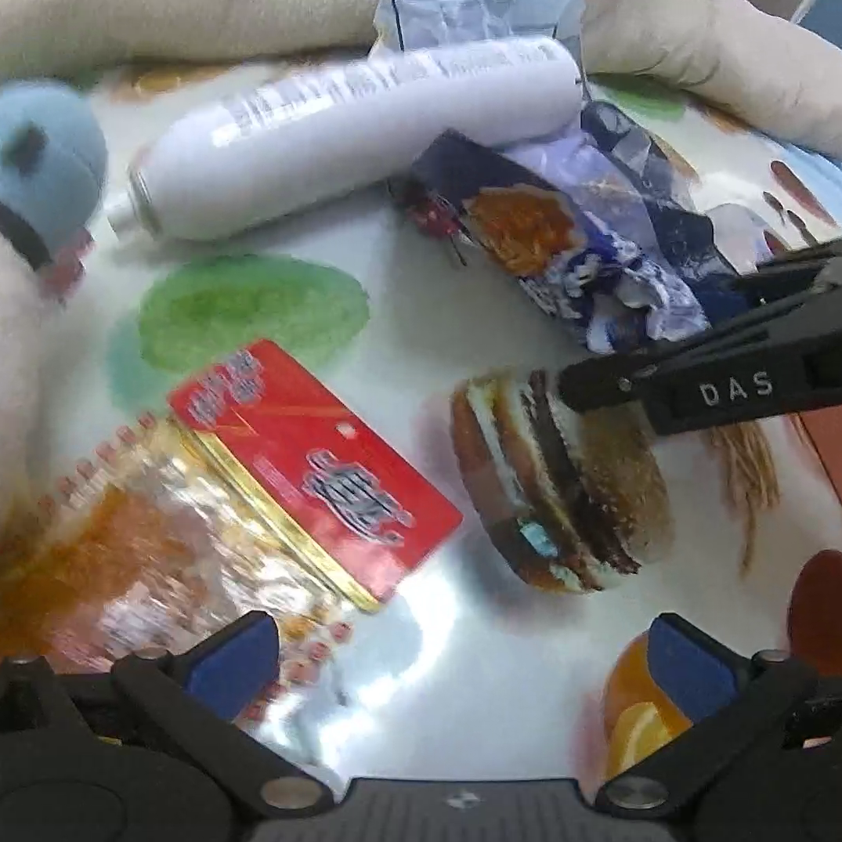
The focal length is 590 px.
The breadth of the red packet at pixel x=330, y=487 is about 5 centimeters.
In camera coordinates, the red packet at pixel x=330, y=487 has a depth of 18 centimeters.
